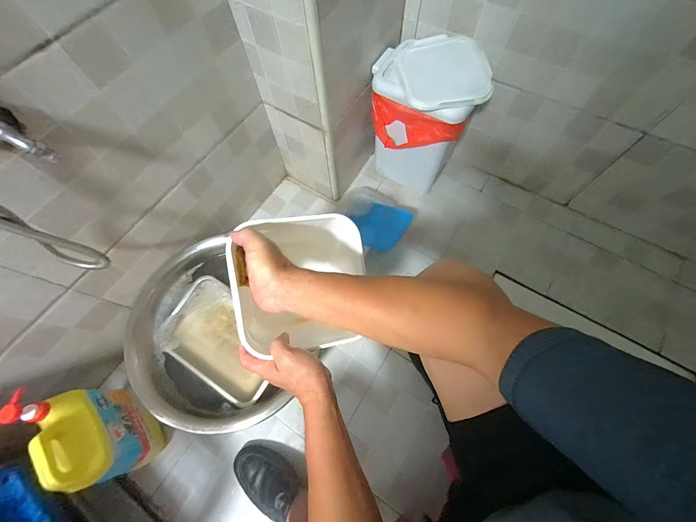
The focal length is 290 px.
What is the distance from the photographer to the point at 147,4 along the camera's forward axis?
463 mm

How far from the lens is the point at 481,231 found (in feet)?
3.073

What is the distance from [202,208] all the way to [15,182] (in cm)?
36.7

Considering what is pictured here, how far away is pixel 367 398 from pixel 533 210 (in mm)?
769

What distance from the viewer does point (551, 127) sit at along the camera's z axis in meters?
0.761

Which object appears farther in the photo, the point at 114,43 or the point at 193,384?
the point at 193,384

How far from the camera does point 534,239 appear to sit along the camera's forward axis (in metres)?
0.902

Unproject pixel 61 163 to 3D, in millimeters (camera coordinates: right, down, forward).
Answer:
(-461, -157, 472)

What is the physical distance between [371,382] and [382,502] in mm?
258

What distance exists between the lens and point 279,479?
2.149 ft

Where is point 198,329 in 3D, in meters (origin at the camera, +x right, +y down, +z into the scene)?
(-0.386, 0.177, 0.755)

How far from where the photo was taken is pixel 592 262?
0.899m

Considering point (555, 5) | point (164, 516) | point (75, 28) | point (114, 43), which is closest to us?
point (75, 28)

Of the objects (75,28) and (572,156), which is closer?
(75,28)

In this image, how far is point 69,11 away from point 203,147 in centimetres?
28.7

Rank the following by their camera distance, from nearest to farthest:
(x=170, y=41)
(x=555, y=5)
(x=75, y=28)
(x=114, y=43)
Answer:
(x=75, y=28) < (x=114, y=43) < (x=170, y=41) < (x=555, y=5)

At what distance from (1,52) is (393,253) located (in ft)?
2.537

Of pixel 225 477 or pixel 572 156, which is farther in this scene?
pixel 572 156

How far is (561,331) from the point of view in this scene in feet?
0.847

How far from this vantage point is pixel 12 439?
59.8 centimetres

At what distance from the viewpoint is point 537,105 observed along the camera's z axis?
738 mm

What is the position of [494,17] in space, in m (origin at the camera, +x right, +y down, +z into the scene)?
(0.332, -0.554, 0.665)

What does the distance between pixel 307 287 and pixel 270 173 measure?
70.3cm
